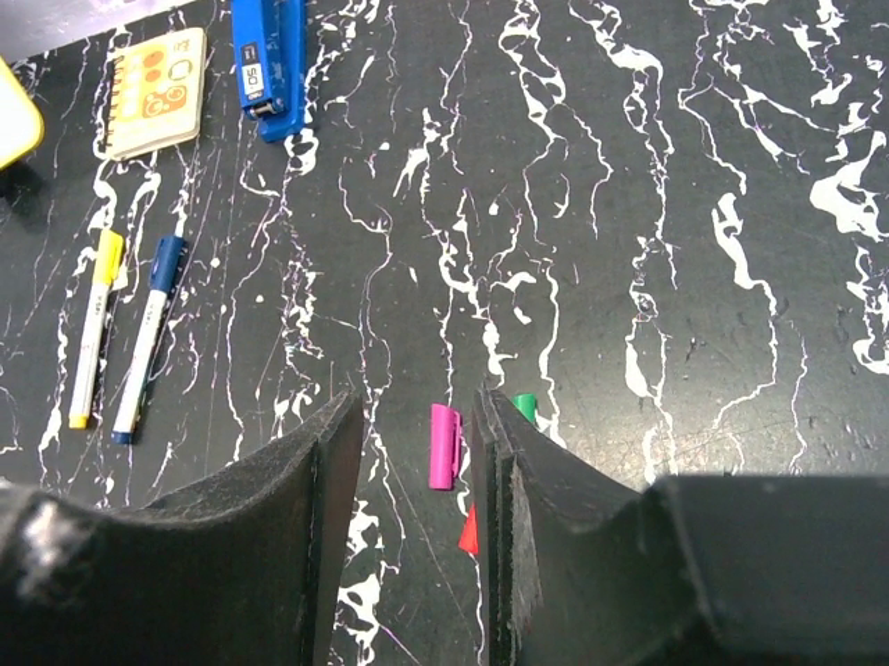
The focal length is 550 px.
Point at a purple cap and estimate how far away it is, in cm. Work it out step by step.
Position in the image: (446, 419)
Endpoints: (444, 489), (446, 407)
Size in pixels = sqrt((446 - 444)^2 + (489 - 407)^2) = 82 px
Actual size: about 4.0 cm
Distance from the camera = focal length * actual size / size in pixels = 550 * 4.0 / 82 = 26.8 cm
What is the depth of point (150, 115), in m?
0.410
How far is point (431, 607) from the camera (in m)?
0.260
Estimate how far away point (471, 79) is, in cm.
34.7
